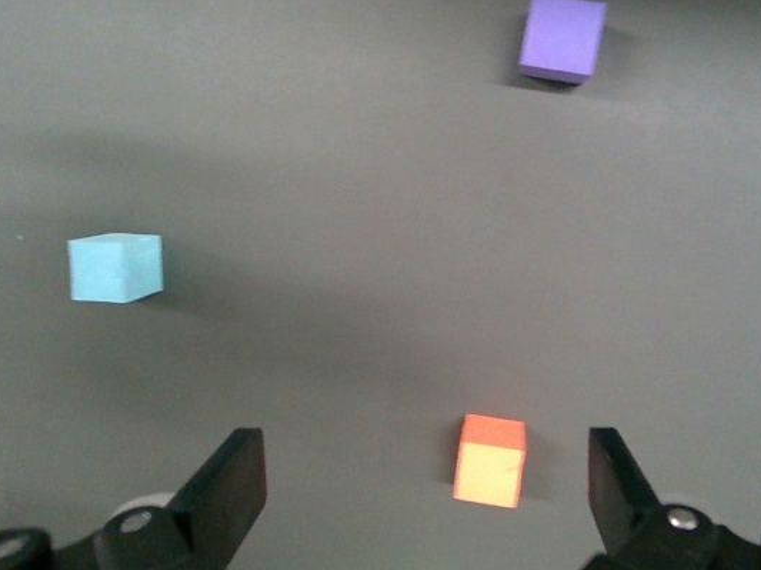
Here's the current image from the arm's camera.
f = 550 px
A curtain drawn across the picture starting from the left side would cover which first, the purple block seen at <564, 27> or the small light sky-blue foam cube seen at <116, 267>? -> The small light sky-blue foam cube.
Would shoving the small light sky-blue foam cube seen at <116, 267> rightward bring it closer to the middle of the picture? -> Yes.
